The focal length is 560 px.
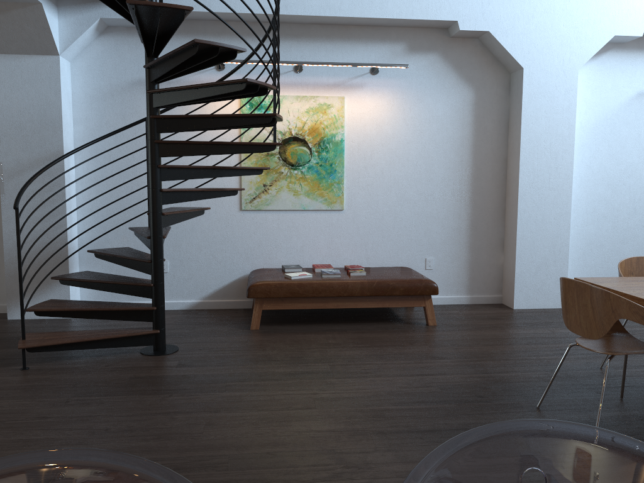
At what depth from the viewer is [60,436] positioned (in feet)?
9.77

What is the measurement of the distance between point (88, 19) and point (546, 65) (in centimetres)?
459

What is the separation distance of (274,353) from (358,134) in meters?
2.66

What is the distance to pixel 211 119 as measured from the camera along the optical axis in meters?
4.21

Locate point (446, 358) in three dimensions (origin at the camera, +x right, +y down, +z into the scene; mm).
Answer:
(969, 910, 4327)

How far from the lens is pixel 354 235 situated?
608 cm

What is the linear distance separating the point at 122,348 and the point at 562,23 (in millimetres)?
5307

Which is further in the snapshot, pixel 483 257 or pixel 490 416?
pixel 483 257

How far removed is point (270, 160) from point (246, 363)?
245cm

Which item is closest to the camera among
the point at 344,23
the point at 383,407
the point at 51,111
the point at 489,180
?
the point at 383,407

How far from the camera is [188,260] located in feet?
19.4

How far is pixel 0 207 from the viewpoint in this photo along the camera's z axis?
5.66 metres

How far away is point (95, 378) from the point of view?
3864mm

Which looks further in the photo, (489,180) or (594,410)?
(489,180)

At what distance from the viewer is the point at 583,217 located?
6330 millimetres

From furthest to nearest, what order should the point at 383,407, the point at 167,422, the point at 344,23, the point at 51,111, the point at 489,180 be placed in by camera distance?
1. the point at 489,180
2. the point at 344,23
3. the point at 51,111
4. the point at 383,407
5. the point at 167,422

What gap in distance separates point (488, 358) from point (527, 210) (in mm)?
2206

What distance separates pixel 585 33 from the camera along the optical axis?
5.80 meters

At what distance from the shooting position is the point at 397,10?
5.57m

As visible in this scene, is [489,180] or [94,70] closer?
[94,70]

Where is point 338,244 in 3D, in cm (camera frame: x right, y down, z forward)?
(17, 3, 606)

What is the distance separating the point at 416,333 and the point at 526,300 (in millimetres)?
1690

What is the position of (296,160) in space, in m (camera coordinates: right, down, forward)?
(-0.27, -0.86, 5.91)
